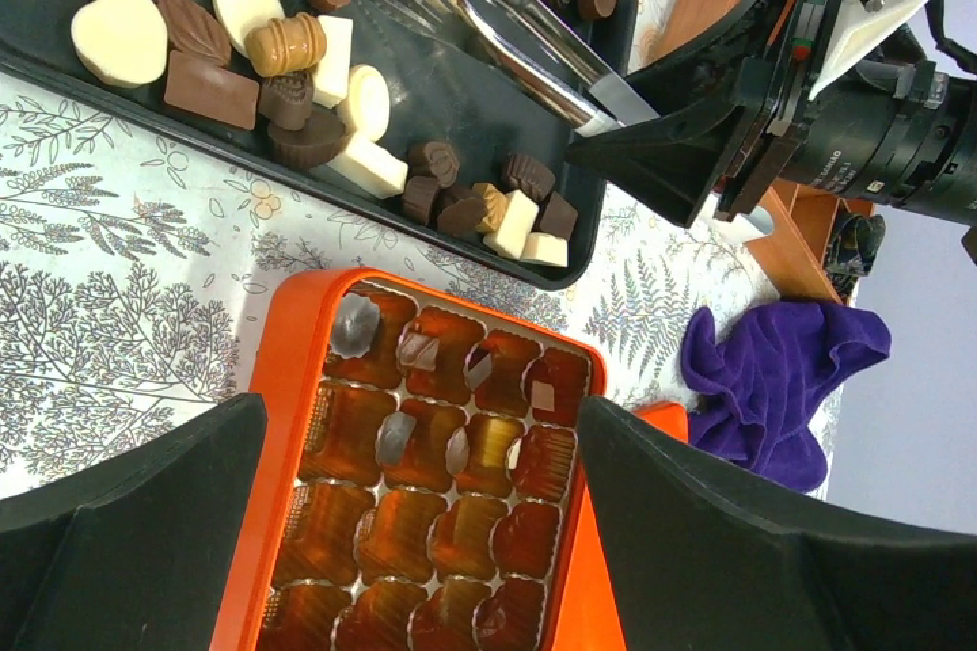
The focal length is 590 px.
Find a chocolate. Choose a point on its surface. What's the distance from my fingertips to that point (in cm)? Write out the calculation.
Where the fingertips would meet: pixel (421, 405), depth ~ 14.9 cm
Chocolate: pixel (209, 91), depth ~ 23.3 cm
Forward = object depth - fingertip depth = 23.3 - 14.9 = 8.4 cm
Right of the fingertips ~ -8.6 cm
Down from the fingertips ~ -11.5 cm
Total distance = sqrt(forward**2 + right**2 + down**2) = sqrt(8.4**2 + (-8.6)**2 + (-11.5)**2) = 16.6 cm
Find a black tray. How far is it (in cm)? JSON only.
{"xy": [457, 102], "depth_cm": 33.1}
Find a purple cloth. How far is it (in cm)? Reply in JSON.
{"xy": [797, 346], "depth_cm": 55.5}
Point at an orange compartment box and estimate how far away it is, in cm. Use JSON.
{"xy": [417, 488], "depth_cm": 28.0}
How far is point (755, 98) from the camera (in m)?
0.228
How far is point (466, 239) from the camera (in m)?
0.337
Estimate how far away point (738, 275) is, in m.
0.543
